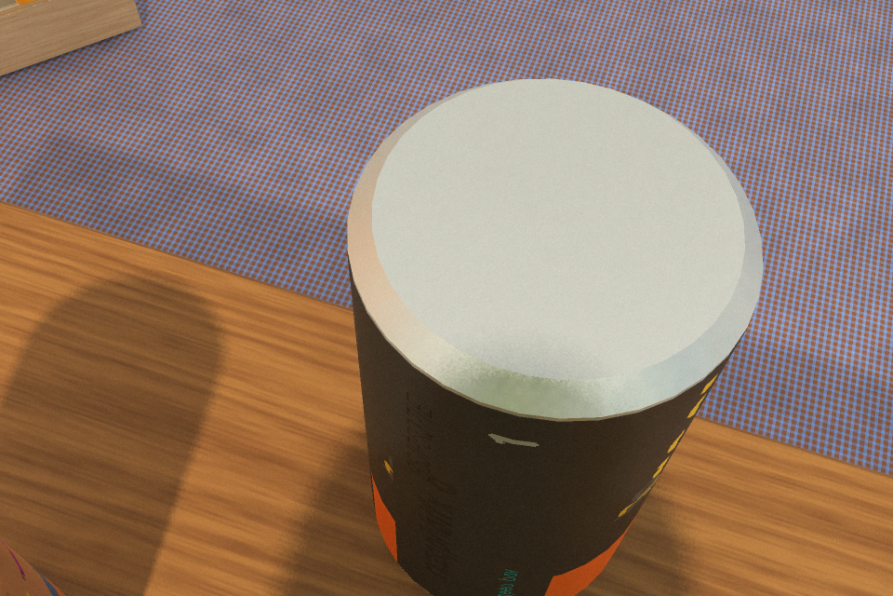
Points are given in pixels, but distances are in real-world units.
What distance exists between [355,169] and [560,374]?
1.304 metres

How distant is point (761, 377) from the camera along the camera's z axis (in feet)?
4.083

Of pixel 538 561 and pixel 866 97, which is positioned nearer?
pixel 538 561

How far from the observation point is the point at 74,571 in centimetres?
23.6

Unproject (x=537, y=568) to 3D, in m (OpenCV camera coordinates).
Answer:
(0.019, 0.056, 0.195)

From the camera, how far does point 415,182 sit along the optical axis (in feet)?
0.489

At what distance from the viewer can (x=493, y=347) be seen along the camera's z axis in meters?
0.134

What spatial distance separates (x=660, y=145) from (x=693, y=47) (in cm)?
151.7

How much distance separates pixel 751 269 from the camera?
0.144 metres

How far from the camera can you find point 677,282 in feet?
0.461

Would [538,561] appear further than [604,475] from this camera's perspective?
Yes

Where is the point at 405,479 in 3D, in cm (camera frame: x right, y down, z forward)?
(-0.8, 3.4, 17.9)

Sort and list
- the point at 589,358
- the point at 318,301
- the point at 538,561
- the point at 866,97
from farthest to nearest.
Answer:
the point at 866,97
the point at 318,301
the point at 538,561
the point at 589,358

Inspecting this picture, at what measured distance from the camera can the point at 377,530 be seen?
0.800ft

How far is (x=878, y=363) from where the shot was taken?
1.261m

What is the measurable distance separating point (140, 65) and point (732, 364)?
3.341 feet

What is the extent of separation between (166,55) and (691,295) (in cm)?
152.2
